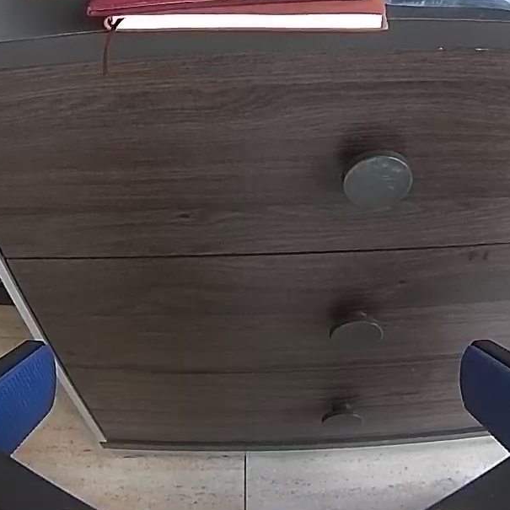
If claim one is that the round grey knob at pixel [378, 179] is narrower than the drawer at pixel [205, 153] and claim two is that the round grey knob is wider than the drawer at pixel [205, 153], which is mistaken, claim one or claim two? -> Claim two.
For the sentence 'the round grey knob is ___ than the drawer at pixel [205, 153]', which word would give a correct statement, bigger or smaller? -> Smaller.
